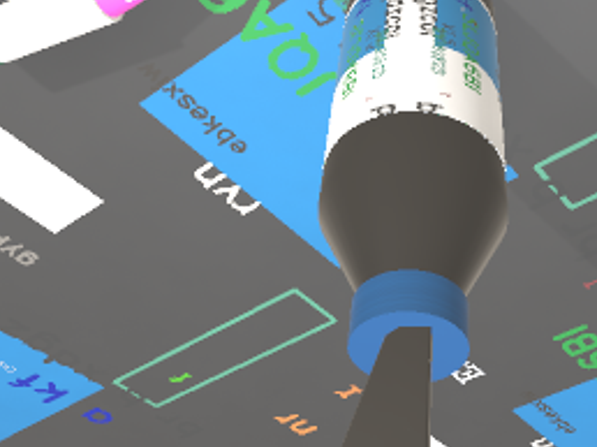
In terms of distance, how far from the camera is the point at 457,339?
0.682 feet

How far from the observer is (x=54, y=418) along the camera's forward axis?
543 millimetres

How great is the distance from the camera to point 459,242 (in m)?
0.220

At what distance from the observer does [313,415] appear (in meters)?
0.515

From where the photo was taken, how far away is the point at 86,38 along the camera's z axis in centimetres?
34.2

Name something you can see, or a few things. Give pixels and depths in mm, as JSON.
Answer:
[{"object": "marker", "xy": [63, 10], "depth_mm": 313}, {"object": "bottle", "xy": [415, 154], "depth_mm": 224}]

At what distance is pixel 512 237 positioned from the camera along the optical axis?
0.391m

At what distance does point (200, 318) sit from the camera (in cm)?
45.9
